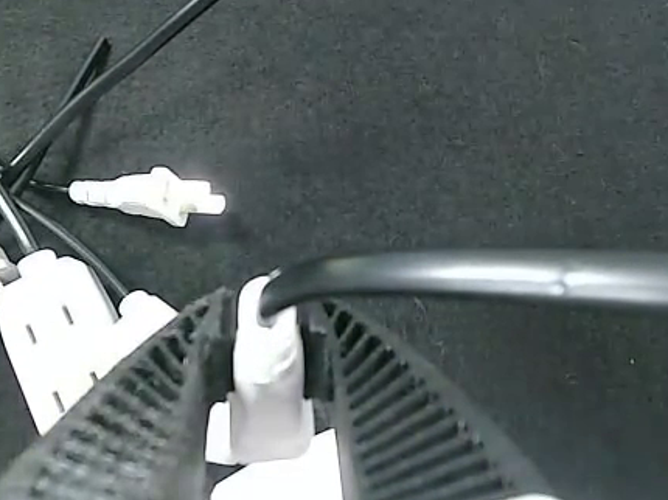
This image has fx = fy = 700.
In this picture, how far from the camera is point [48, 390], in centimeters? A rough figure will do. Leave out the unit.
20
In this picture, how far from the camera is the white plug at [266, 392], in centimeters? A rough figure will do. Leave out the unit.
12
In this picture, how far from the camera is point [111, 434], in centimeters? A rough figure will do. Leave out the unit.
9
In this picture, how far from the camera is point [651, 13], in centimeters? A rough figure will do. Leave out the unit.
24
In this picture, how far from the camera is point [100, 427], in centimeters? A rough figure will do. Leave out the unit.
9
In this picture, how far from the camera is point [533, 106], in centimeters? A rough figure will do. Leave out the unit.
23
